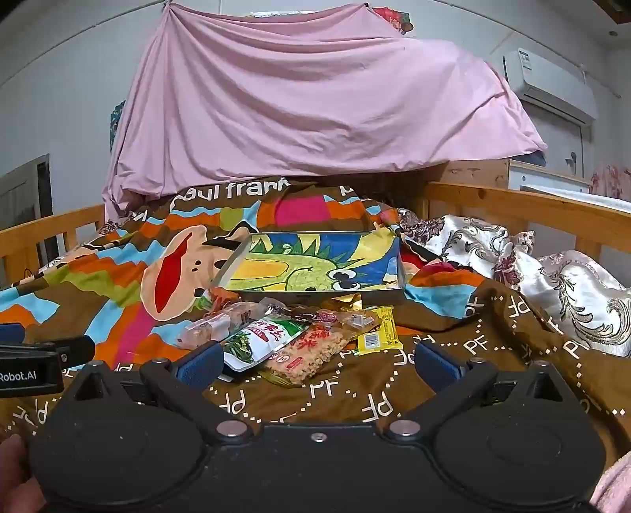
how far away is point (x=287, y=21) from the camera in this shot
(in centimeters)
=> About 94.5 cm.
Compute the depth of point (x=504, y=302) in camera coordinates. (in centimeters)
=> Maybe 30.0 cm.
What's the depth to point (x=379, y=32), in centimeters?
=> Roughly 97.2 cm.
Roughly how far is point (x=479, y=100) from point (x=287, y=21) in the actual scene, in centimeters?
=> I get 88.8 cm.
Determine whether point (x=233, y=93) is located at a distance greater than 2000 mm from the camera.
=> no
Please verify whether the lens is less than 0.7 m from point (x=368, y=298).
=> yes
